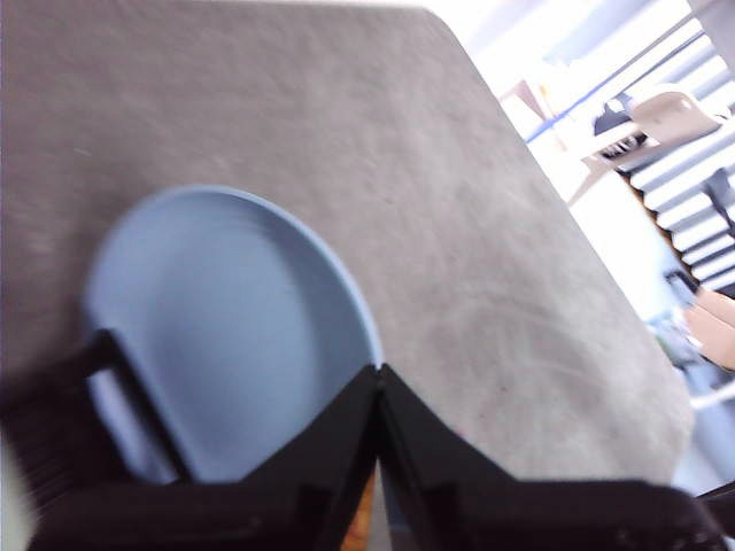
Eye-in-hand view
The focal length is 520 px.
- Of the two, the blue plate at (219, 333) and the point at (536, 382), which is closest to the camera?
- The blue plate at (219, 333)
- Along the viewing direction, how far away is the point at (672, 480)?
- ~681 mm
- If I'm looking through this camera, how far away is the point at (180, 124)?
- ~476 mm
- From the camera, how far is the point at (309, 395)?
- ~294 mm
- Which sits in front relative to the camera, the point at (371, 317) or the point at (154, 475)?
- The point at (154, 475)
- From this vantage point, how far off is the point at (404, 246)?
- ~580 mm
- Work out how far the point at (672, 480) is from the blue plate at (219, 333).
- ~647 mm
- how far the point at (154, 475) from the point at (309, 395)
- ~110 mm
